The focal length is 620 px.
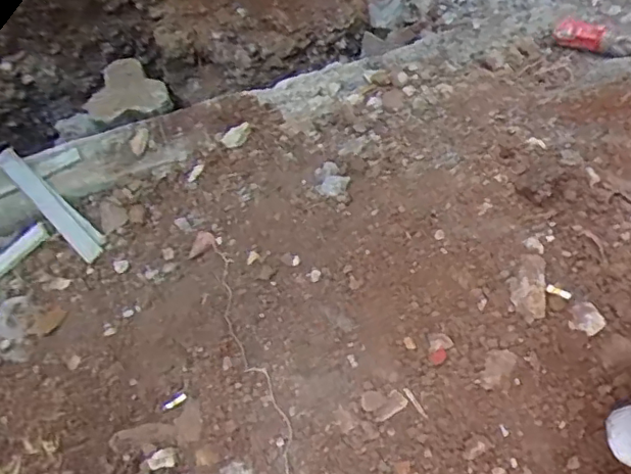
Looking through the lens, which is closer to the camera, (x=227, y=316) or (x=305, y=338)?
(x=305, y=338)

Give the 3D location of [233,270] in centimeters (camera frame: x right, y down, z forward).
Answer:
(-14.7, 5.9, 110.3)

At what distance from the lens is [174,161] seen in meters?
1.319

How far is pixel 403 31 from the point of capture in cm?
145.7

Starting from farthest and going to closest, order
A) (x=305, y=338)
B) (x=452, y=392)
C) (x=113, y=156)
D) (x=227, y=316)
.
(x=113, y=156), (x=227, y=316), (x=305, y=338), (x=452, y=392)

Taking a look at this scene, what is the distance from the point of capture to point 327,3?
1413mm

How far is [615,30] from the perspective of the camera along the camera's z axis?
1.292 meters

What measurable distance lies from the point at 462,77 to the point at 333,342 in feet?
2.338

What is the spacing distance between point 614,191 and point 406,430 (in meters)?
0.461

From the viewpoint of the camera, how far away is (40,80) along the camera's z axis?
1.439 meters

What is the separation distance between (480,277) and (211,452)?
17.01 inches

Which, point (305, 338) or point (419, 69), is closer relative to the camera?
point (305, 338)

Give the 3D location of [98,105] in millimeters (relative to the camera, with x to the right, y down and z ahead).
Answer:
(-518, -313, 1467)

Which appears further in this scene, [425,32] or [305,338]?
[425,32]

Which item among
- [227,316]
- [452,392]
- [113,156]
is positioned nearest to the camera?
[452,392]

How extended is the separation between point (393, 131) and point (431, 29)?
0.375 meters

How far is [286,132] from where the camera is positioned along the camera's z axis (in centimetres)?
130.2

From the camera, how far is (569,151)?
980mm

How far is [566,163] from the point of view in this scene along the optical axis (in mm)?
951

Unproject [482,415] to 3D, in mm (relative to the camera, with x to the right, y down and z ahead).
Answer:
(202, 215, 751)

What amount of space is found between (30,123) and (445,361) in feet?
3.988

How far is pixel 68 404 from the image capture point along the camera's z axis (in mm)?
1051

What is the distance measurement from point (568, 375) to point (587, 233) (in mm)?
212
